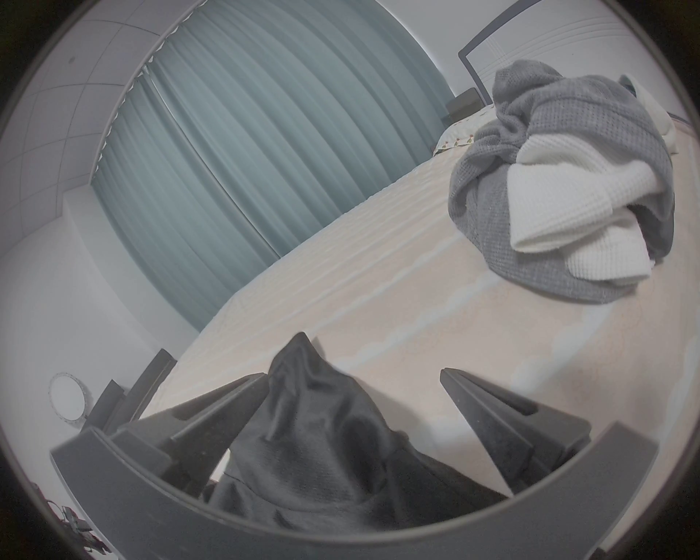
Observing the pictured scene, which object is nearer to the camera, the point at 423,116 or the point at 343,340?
the point at 343,340

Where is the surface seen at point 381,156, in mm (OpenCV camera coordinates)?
(209, -790, 1083)

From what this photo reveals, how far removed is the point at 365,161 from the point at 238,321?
1146 mm

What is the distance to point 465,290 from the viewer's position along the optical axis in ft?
0.43

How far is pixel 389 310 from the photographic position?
16.8 cm

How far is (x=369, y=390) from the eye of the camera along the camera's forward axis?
11.4 centimetres

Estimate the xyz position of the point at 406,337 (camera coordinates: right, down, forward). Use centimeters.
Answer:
(4.2, 4.3, 13.3)

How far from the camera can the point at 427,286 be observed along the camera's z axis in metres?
0.16

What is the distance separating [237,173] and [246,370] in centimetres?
139.7

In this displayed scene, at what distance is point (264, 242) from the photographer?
1.36 m

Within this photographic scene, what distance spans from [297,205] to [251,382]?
1319 mm

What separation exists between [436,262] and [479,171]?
0.10 m

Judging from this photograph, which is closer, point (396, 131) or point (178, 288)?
point (396, 131)

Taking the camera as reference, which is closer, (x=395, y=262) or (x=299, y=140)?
(x=395, y=262)

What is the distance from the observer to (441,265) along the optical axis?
17.2cm

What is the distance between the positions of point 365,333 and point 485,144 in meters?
0.21

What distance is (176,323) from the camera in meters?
1.73

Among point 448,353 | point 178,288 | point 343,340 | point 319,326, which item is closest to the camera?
point 448,353

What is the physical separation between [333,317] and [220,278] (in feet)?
5.85

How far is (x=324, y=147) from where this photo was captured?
1.05 metres

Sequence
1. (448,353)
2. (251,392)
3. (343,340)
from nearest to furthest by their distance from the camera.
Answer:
(251,392) < (448,353) < (343,340)

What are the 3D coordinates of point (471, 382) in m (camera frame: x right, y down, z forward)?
(0.055, 0.046, 0.069)

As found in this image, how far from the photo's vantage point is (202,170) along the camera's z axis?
3.549 feet
